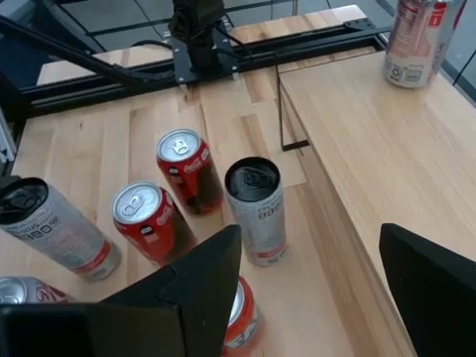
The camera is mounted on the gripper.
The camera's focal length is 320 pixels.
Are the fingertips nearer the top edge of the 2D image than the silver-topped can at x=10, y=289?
Yes
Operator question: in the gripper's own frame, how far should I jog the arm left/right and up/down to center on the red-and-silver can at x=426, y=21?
Right 13.5cm, up 9.2cm
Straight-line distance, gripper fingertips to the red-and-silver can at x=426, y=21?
31.5cm
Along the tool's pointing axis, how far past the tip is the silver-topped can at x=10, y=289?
14.5cm
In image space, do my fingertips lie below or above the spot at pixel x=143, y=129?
Below
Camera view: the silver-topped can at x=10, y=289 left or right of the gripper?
Left
